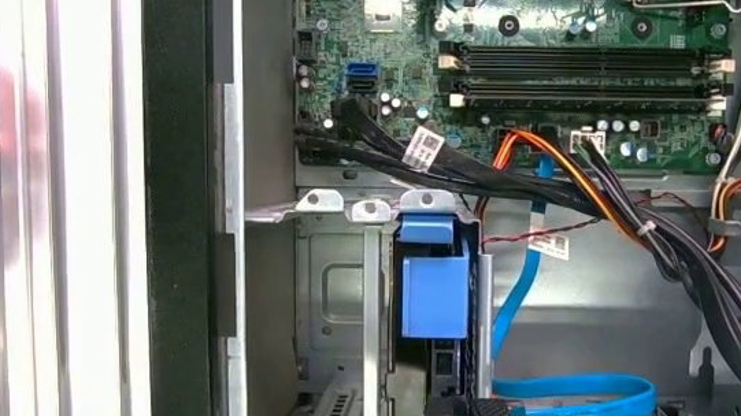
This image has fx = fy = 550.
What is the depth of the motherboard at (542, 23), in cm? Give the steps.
True size ≈ 24.7 cm
Edges: (297, 20), (730, 26)
Size in the image = √((730 − 297)² + (26 − 20)²) = 433 px
Depth = focal length × true size ÷ size in the image = 550 × 24.7 ÷ 433 = 31.4 cm
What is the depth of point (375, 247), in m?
0.178
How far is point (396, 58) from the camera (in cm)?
31.1
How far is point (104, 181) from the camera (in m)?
0.336
